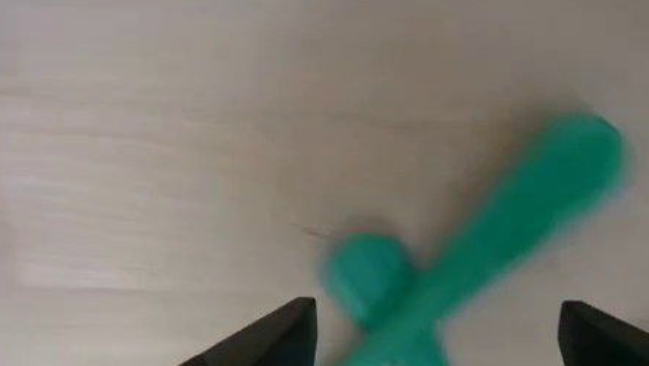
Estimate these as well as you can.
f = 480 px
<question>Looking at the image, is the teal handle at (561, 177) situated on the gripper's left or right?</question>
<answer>right</answer>
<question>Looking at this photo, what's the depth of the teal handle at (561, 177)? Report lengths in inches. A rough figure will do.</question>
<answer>5</answer>
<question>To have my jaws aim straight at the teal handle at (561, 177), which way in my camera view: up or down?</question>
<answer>up</answer>
